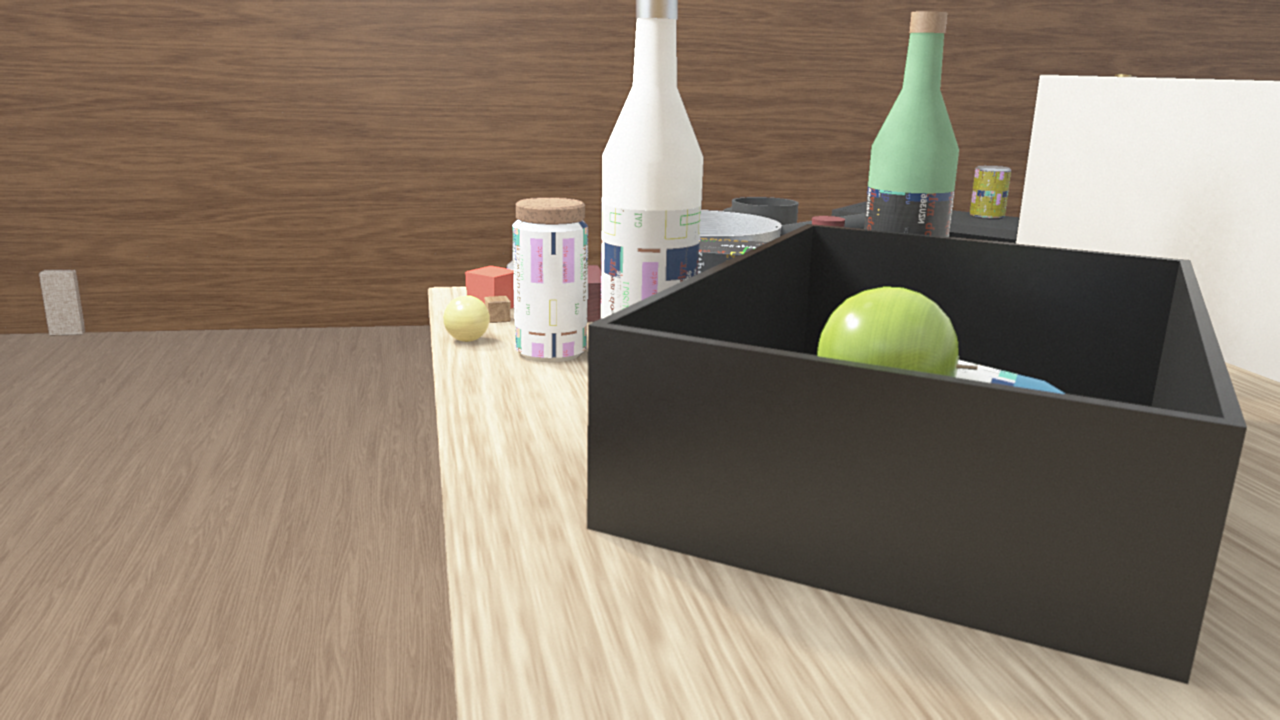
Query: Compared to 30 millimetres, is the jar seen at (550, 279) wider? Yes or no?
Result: Yes
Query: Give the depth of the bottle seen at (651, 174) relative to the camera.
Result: 688 millimetres
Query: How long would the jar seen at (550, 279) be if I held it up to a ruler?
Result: 140 millimetres
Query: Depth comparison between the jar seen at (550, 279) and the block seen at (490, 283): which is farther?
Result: The block
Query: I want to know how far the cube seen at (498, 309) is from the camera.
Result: 952 millimetres
